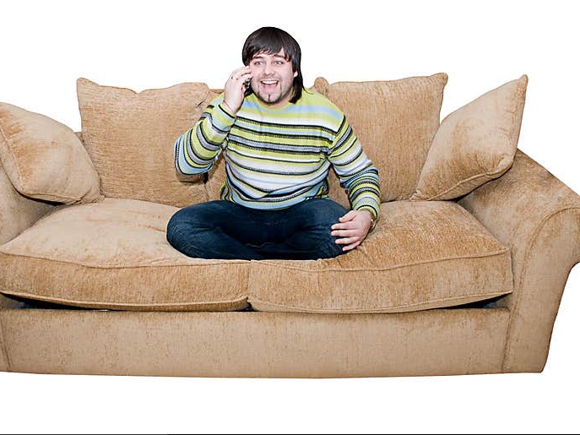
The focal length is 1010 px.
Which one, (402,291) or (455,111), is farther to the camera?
(455,111)

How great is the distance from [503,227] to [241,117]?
3.52ft

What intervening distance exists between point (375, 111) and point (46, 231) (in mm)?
1437

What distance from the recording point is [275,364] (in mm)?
3654

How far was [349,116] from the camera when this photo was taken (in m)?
4.21

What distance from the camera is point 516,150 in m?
3.97

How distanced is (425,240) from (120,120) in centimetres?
141

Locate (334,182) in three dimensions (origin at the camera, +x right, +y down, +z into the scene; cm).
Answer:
(19, -14, 423)

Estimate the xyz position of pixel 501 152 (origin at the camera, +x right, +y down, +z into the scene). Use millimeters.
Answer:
(806, -248, 3872)

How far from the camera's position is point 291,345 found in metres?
3.63

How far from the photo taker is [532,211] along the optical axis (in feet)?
12.0

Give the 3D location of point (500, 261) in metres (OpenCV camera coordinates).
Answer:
(0.75, 0.16, 3.63)

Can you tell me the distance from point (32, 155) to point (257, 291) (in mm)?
1072

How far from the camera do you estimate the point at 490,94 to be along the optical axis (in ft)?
13.4

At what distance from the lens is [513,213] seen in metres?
3.76

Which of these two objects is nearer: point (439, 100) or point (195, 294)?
point (195, 294)

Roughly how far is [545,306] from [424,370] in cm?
49

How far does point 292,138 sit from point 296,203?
26cm

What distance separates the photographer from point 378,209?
12.6 feet

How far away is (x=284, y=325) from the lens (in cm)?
361
